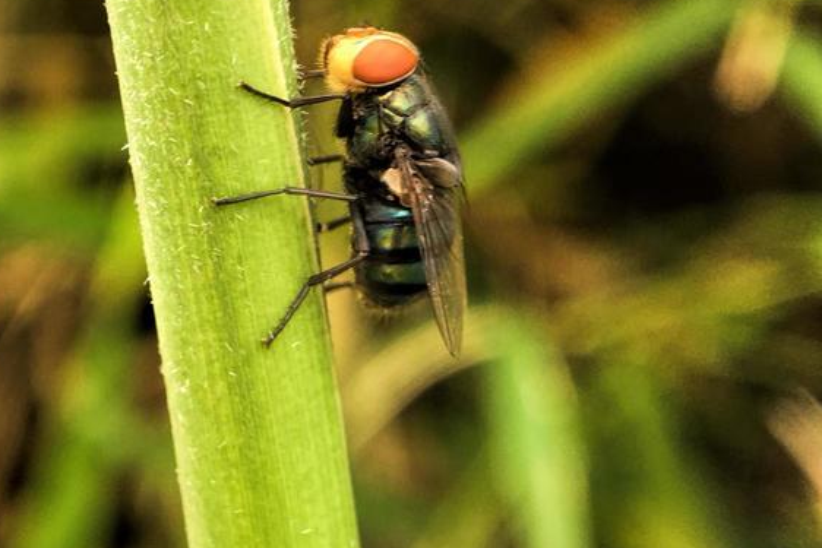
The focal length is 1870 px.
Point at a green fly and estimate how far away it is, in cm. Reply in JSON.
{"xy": [386, 181], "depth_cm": 5.5}
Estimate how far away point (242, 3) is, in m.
0.04
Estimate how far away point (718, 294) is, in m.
0.08
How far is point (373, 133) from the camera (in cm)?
5.5
